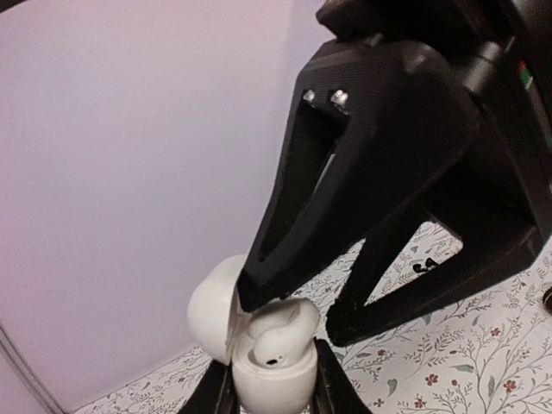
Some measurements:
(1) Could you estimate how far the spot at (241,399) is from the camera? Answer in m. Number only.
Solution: 0.07
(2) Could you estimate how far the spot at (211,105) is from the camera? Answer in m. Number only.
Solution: 0.64
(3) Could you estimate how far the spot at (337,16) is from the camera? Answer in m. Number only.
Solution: 0.07
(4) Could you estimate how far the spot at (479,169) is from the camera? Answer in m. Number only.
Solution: 0.07
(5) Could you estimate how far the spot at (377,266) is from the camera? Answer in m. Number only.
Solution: 0.10
